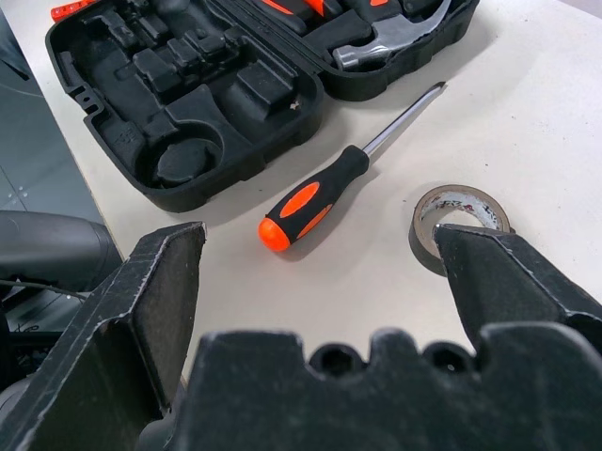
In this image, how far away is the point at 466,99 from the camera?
0.246 meters

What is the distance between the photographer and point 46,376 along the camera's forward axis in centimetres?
5.3

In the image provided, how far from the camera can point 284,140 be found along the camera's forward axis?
236 millimetres

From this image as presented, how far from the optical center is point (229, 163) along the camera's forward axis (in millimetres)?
225

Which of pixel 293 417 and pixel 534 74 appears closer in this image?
pixel 293 417

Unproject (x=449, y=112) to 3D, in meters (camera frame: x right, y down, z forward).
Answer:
(0.100, -0.073, 0.242)

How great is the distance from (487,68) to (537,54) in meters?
0.035

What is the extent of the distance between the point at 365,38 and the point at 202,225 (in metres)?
0.231

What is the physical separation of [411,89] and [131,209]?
0.205m

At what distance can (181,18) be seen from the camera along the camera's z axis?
1.052 feet

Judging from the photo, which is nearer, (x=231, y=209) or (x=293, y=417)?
(x=293, y=417)

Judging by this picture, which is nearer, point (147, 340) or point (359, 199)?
point (147, 340)

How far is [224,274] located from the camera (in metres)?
0.211

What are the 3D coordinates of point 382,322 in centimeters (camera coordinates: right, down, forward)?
(4.3, 4.8, 18.5)

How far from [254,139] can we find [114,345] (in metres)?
0.207

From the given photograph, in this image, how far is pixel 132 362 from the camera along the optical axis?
0.061 m

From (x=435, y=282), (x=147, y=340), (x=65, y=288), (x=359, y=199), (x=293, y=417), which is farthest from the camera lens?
(x=65, y=288)

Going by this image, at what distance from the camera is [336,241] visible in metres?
0.211

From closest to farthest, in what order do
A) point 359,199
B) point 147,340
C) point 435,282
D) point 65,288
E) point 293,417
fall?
point 293,417, point 147,340, point 435,282, point 359,199, point 65,288

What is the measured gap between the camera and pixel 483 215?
202 mm

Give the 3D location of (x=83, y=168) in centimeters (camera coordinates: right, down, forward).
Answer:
(-15.3, -4.1, 26.8)

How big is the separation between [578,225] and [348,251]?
0.392 ft

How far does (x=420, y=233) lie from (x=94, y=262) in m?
0.448
